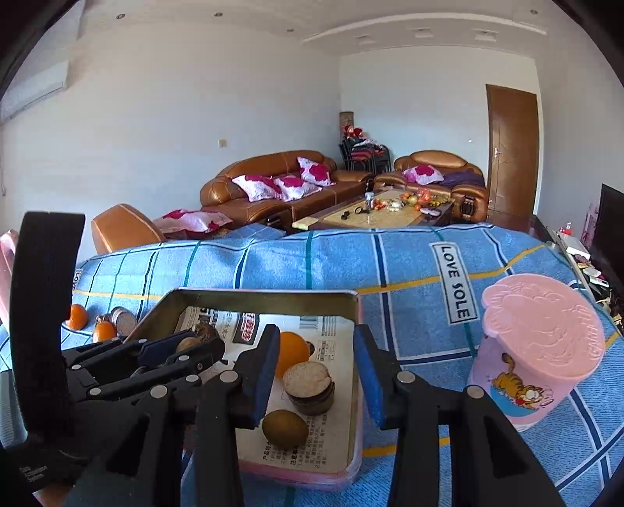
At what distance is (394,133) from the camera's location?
3.444 m

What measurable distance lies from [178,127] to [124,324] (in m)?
2.521

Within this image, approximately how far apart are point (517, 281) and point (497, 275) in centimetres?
10.2

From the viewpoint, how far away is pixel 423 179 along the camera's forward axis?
2749 mm

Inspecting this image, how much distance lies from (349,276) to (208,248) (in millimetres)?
184

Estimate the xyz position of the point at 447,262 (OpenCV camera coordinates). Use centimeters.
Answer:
(14.3, -0.6, 23.1)

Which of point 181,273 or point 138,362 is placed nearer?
point 138,362

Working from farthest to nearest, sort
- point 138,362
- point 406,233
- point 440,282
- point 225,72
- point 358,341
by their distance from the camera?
point 225,72 → point 406,233 → point 440,282 → point 138,362 → point 358,341

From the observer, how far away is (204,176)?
2.290 metres

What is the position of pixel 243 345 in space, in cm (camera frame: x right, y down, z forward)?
(-6.8, 7.4, 21.6)

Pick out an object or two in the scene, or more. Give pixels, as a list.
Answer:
- pink plastic lidded cup (538,351)

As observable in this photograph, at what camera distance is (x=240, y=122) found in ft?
7.887

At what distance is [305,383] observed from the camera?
0.145 metres

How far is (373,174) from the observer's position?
3.280m

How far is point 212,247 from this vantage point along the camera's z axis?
0.971ft

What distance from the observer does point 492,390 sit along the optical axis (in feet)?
0.352

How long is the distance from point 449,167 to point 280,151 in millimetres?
2421

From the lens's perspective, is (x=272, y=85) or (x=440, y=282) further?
(x=272, y=85)
